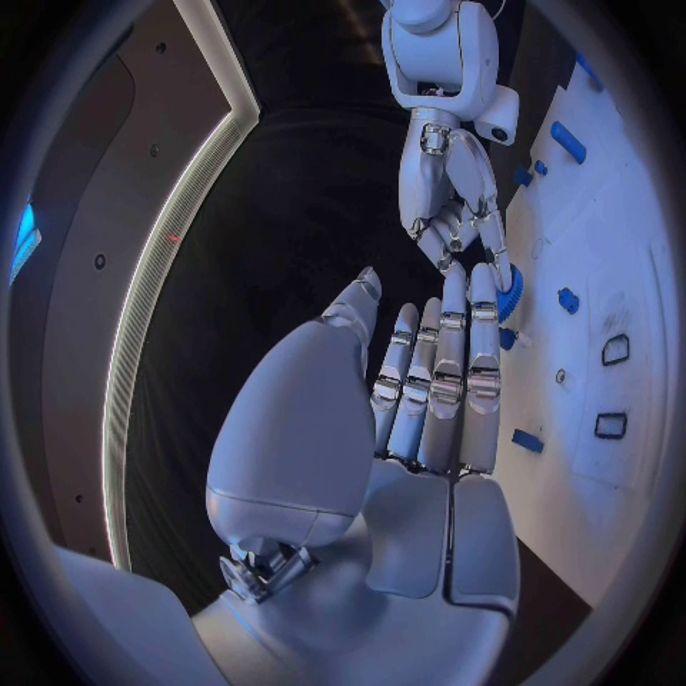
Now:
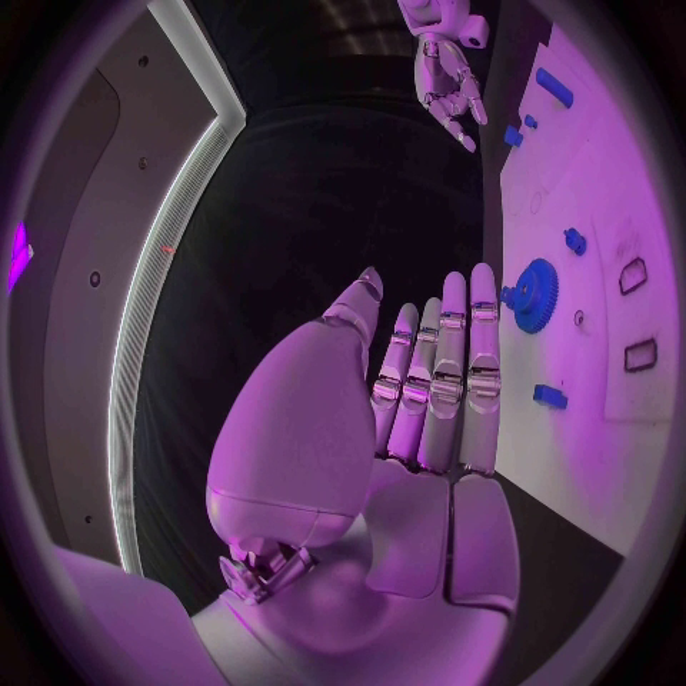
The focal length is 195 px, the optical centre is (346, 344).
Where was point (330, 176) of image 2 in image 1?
[340, 184]
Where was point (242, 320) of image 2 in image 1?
[244, 318]
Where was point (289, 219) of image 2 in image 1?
[296, 222]
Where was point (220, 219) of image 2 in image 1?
[228, 214]
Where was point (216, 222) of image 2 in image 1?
[224, 216]
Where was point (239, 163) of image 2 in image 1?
[250, 159]
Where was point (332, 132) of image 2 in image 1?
[344, 138]
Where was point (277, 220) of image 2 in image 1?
[285, 222]
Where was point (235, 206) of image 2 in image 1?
[243, 202]
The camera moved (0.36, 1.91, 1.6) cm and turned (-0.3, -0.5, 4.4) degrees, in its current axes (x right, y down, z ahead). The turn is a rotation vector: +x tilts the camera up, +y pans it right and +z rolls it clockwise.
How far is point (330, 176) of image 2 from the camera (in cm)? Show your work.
Match in image 1: (340, 184)
Lens distortion: too large to triangulate
Depth by eye ~ 71.3 cm
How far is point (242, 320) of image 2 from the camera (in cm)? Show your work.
Match in image 1: (244, 318)
Lens distortion: too large to triangulate
Depth by eye ~ 70.4 cm
